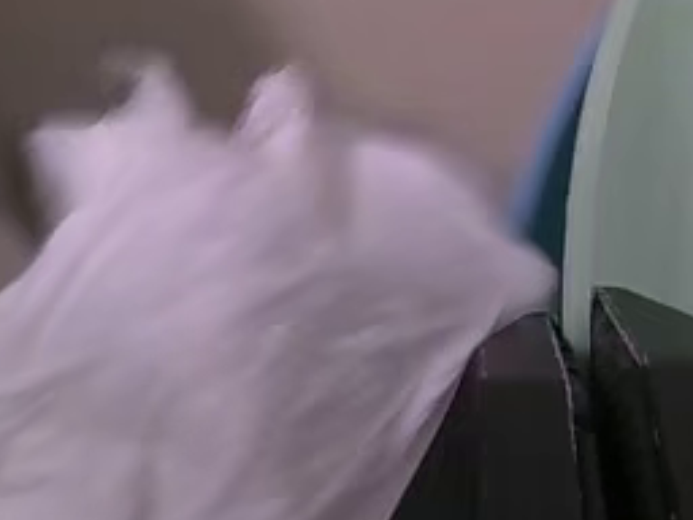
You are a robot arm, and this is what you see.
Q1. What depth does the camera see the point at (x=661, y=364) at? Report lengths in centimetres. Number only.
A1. 7.6

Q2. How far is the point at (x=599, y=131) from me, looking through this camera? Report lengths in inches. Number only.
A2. 3.8

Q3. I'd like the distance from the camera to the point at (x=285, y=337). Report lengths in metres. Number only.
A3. 0.094

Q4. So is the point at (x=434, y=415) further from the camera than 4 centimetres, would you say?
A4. yes

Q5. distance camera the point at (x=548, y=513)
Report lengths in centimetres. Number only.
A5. 6.7

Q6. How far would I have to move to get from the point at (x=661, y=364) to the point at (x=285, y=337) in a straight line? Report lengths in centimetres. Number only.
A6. 3.3

